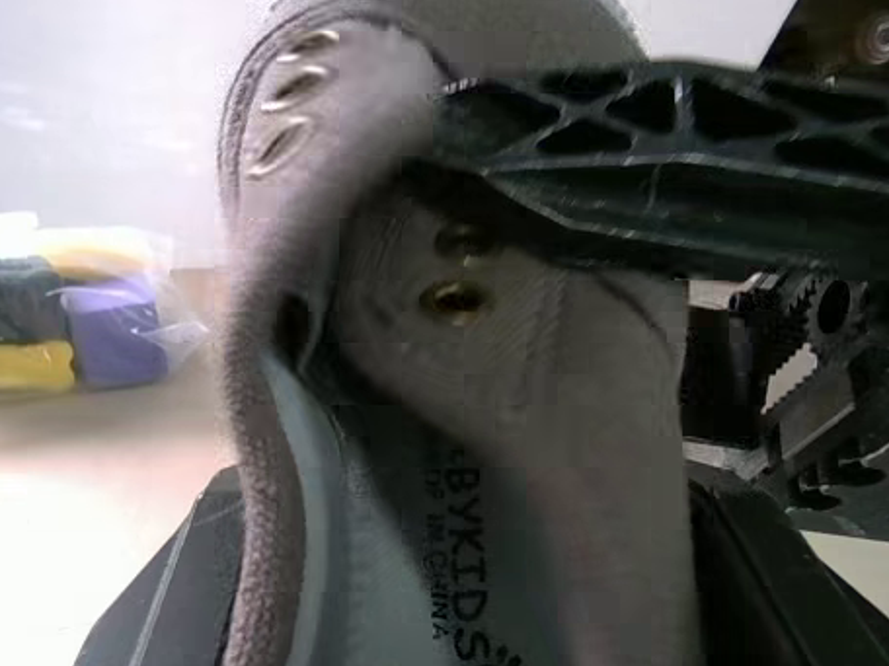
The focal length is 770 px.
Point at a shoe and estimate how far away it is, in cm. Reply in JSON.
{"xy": [464, 659], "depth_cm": 7.7}
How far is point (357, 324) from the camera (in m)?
0.07
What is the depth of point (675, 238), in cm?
6.4
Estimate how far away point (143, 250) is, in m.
0.40
